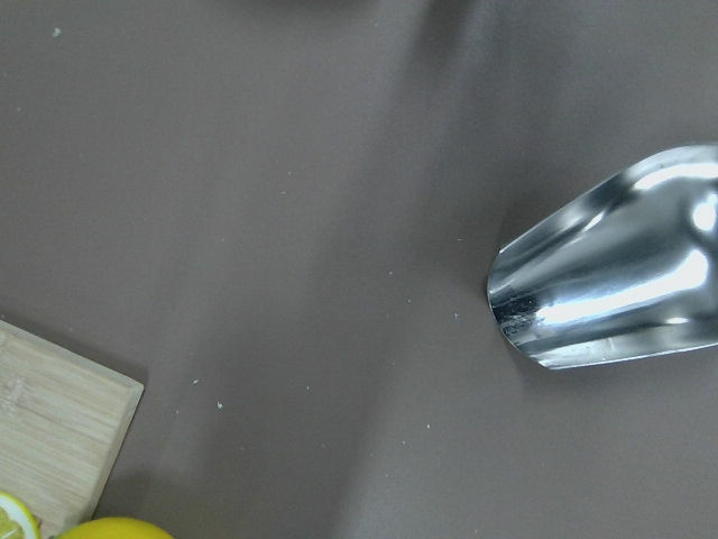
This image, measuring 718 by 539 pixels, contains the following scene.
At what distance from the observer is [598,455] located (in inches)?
11.14

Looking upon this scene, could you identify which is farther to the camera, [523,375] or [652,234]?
[523,375]

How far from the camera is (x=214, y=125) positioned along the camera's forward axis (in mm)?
308

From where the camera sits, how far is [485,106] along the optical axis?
0.298 m

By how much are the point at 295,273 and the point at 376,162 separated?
79mm

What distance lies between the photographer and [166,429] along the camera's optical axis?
0.299 m

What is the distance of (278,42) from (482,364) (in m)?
0.222

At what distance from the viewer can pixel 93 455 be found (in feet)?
0.944

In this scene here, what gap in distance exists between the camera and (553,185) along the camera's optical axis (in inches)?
11.53

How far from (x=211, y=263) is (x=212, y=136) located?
0.075 m

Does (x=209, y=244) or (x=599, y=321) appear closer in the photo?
(x=599, y=321)

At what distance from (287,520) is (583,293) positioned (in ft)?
0.673

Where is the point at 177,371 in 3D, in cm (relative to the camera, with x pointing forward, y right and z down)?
(30.0, -10.6, 6.0)

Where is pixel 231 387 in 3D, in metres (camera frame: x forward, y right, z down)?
(0.298, -0.074, 0.069)

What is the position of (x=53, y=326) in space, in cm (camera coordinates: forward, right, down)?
(30.7, -18.2, 3.5)

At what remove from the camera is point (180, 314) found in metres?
0.302

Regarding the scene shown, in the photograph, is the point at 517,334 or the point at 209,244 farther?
the point at 209,244

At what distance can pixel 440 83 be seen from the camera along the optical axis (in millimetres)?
301

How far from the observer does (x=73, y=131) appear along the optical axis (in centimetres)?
31.3

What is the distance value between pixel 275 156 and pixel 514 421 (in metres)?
0.203

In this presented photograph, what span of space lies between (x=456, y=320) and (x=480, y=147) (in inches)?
3.92
